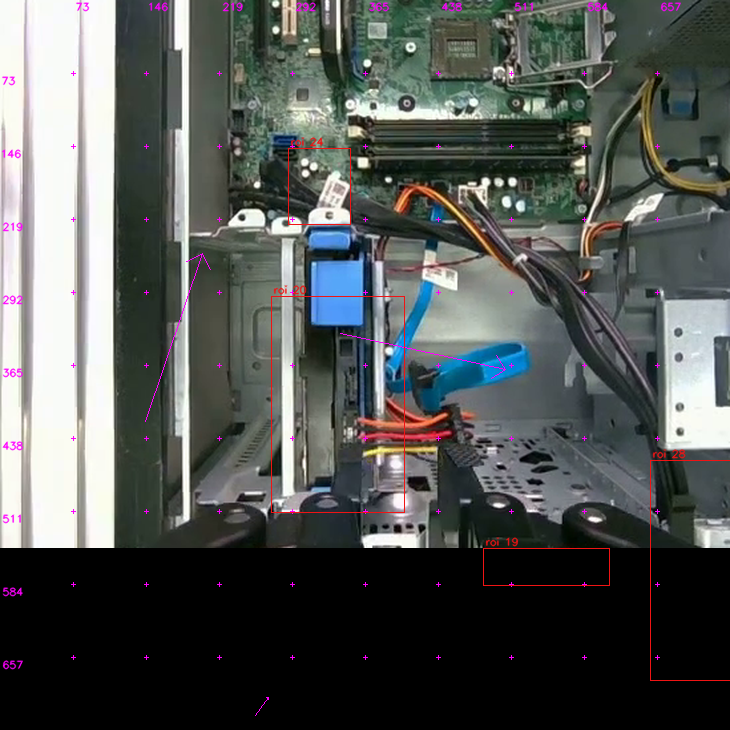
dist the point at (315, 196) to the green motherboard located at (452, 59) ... 0.150 metres
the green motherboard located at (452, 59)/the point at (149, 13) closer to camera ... the point at (149, 13)
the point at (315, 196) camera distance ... 0.293 metres
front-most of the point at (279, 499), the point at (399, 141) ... the point at (279, 499)
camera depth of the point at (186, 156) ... 0.208 metres
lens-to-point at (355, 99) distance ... 0.359 metres
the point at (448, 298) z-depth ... 0.375 metres
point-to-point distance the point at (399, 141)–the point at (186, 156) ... 0.174 metres
